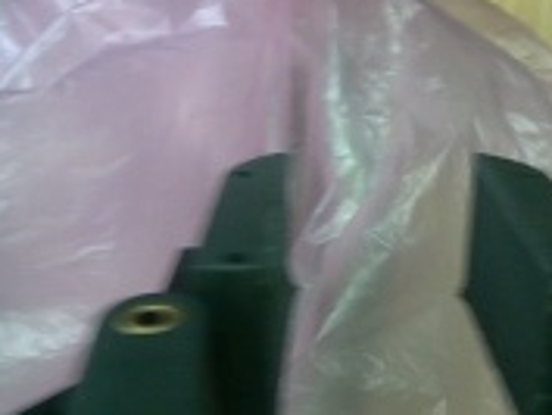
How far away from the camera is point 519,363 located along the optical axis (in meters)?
0.082

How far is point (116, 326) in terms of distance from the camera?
7.1 centimetres

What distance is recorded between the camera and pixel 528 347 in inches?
3.10

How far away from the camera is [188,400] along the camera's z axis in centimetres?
6.0

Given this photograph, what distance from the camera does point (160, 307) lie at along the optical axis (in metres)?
0.075

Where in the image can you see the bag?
(135,141)
